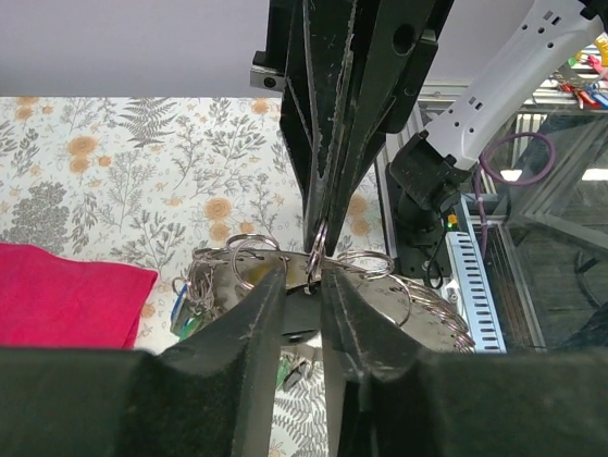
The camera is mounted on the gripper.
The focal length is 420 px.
Operator: Could you check if the point at (75, 96) is closer to the camera than 41 cm? Yes or no?
Robot: No
Operator: Could you check if the point at (343, 284) is closer to the camera than 7 cm? Yes or no?
Robot: No
Operator: Could you check if the point at (521, 32) is closer to the camera than 20 cm? Yes or no?
Robot: No
Operator: Could you check if the point at (47, 124) is closer to the camera than 43 cm? Yes or no?
Robot: No
Operator: Could you check if the point at (108, 164) is closer to the camera than 140 cm? Yes or no?
Robot: Yes
Operator: Could you check if the point at (288, 372) is closer to the camera than 28 cm? Yes or no?
Robot: No
